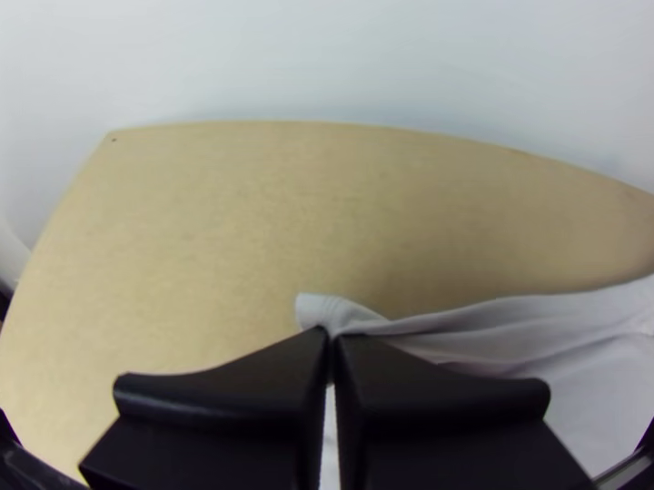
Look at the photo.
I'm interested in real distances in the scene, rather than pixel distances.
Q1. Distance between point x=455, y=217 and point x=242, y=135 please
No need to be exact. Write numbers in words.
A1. Two hundred forty-nine millimetres

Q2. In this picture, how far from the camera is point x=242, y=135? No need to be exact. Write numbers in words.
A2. Three hundred thirty-nine millimetres

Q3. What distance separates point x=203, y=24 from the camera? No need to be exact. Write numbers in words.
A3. Two hundred sixty-eight millimetres

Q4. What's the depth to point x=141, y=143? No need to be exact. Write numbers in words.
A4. Three hundred twenty-four millimetres

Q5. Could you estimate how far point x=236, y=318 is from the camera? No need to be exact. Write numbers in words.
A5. Two hundred five millimetres

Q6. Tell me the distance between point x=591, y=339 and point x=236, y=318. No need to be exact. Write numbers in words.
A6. Two hundred ninety-nine millimetres

